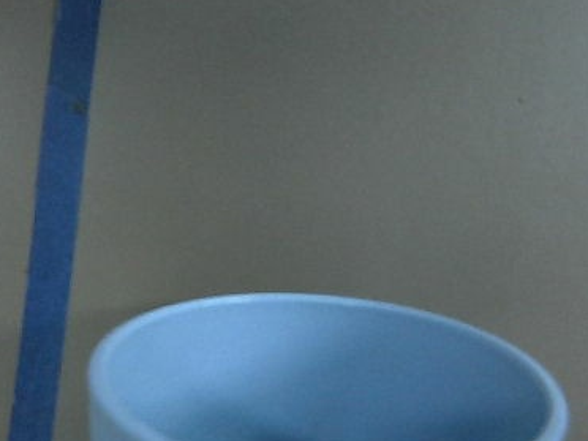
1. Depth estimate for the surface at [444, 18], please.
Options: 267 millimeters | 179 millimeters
179 millimeters
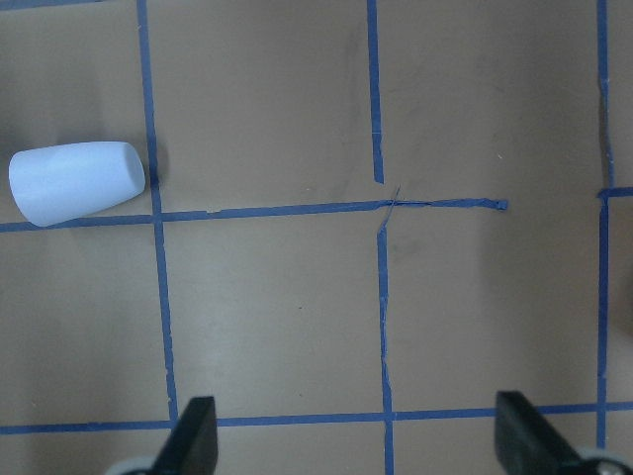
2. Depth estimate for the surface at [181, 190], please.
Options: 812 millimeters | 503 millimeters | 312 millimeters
503 millimeters
